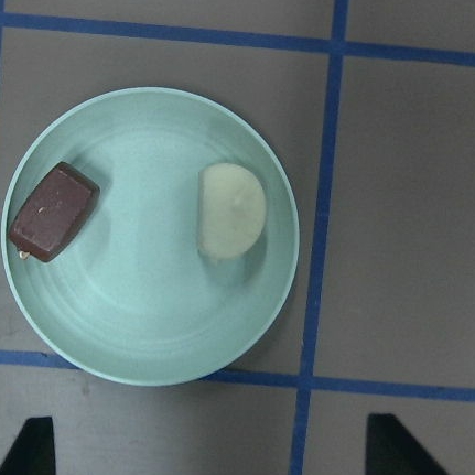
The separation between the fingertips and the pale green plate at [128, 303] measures 21.2 cm.
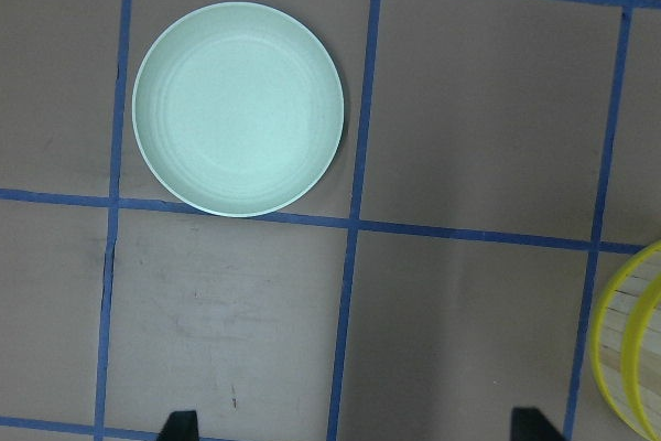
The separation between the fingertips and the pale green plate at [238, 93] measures 40.3 cm.
